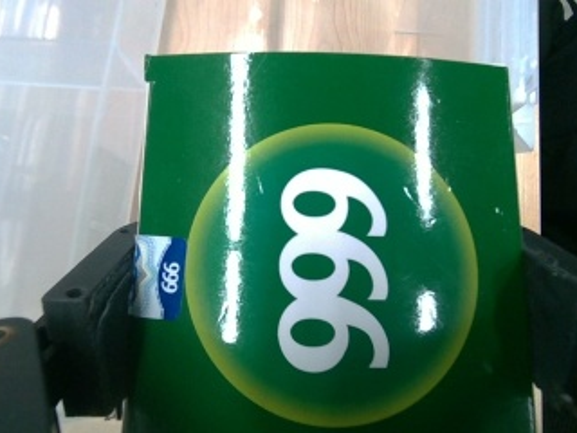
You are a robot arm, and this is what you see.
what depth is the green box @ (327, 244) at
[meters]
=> Around 0.073m.
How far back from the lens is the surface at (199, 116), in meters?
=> Around 0.076m.
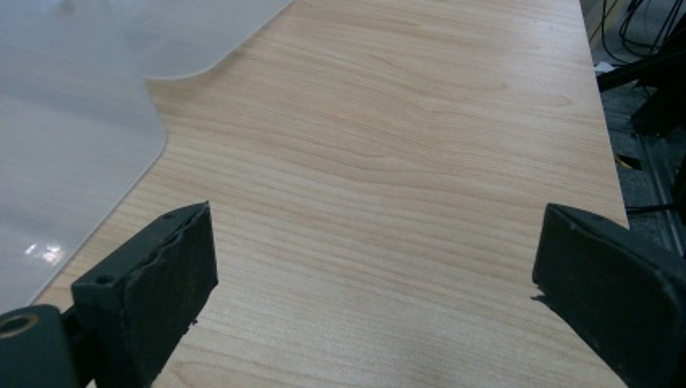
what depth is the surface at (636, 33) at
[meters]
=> Around 2.021m.
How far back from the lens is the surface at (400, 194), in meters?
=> Around 0.190m.
